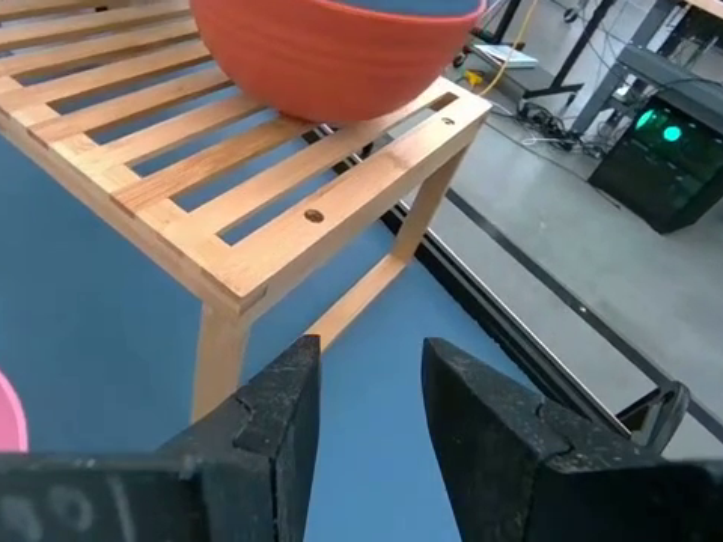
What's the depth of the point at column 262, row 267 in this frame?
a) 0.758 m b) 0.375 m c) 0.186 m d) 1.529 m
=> c
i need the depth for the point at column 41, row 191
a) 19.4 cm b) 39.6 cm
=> b
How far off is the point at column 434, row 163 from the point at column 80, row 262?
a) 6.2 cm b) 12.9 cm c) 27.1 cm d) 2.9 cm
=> c
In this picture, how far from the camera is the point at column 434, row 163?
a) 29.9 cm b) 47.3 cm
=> a
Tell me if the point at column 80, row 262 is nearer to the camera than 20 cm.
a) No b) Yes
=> a
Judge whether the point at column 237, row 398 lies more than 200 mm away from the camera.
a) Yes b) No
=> b
